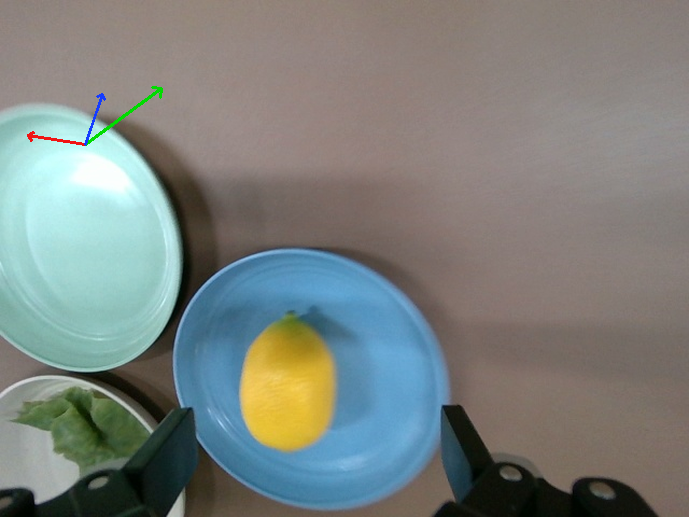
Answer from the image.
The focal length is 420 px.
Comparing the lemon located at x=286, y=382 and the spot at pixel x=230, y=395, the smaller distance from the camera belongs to the lemon located at x=286, y=382.
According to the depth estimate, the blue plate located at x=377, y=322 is 286 millimeters from the camera.
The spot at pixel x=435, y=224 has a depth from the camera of 276 millimeters.
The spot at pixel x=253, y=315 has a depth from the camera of 305 millimeters.
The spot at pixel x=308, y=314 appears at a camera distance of 297 millimeters.
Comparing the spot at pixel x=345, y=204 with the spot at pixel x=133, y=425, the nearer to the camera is the spot at pixel x=345, y=204.
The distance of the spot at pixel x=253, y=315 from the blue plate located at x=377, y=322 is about 91 millimeters.
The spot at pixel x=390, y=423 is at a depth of 298 millimeters.
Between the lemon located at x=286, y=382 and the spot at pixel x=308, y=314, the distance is 56 millimeters.
